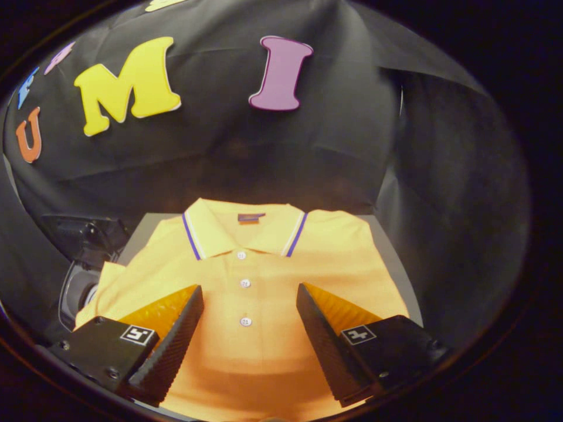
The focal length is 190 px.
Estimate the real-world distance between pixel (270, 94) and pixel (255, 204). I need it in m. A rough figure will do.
Roughly 0.42 meters.

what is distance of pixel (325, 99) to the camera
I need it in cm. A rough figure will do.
43 centimeters or so.

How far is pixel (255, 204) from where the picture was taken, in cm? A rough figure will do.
I'd say 66 centimeters.

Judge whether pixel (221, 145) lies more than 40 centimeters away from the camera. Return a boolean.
true

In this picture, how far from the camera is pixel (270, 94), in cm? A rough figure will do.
It's roughly 42 centimeters from the lens.

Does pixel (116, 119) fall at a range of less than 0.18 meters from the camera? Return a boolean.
false

